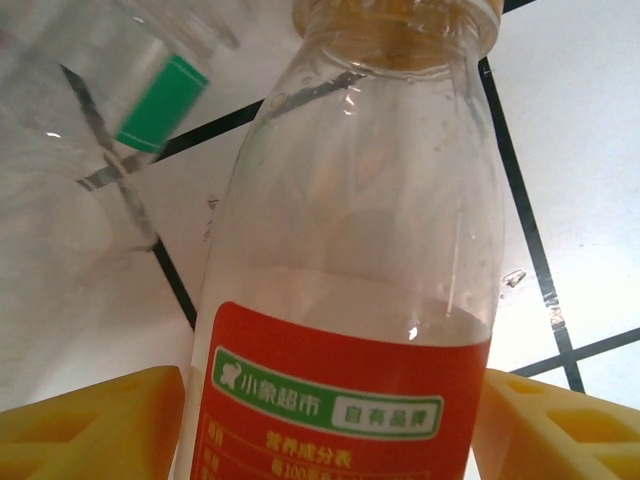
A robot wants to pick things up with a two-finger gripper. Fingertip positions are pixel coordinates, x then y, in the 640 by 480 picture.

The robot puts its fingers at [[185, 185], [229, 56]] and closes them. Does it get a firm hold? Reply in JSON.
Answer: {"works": true}

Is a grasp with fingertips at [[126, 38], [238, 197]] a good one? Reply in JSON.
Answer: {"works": true}

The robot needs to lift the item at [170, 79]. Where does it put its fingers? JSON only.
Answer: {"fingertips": [[137, 68], [237, 157]]}

